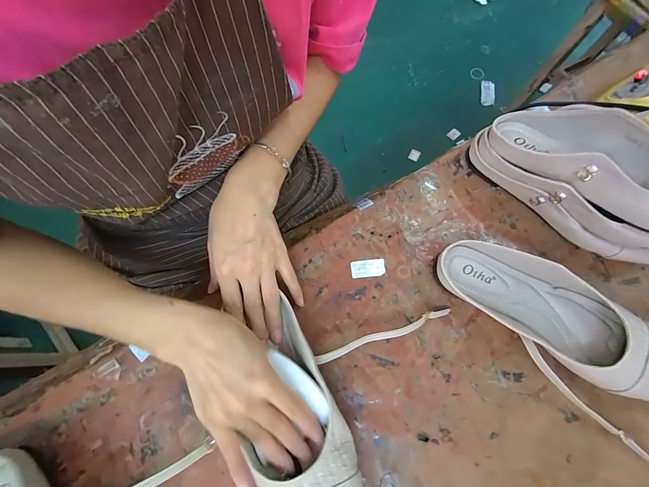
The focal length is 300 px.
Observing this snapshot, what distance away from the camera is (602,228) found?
31.4 cm

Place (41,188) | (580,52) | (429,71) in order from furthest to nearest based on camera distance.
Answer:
(429,71) → (580,52) → (41,188)

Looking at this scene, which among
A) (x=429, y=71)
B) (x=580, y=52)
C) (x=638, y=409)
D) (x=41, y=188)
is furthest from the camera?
(x=429, y=71)

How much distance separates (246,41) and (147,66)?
75 mm

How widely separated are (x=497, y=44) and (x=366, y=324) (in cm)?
177.6

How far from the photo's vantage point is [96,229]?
365 mm

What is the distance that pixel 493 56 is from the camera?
145.2cm

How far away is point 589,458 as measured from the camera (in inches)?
11.43

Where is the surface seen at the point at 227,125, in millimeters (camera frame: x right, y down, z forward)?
(-82, -99, 250)

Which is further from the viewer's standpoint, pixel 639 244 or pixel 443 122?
pixel 443 122

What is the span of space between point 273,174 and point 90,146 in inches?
6.28

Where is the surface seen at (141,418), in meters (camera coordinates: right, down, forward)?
(-0.188, 0.180, 0.305)

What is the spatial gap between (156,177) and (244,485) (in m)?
0.24

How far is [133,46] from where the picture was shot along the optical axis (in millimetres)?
148

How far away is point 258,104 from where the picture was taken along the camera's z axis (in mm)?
248

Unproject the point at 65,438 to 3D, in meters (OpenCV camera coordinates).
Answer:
(-0.262, 0.197, 0.300)

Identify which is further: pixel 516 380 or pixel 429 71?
pixel 429 71

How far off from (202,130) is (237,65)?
57 mm

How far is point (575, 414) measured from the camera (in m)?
0.30

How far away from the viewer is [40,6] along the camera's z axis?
5.41 inches

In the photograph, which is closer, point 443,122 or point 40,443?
point 40,443

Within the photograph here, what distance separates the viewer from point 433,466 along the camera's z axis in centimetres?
28.8

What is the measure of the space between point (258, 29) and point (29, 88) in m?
0.14
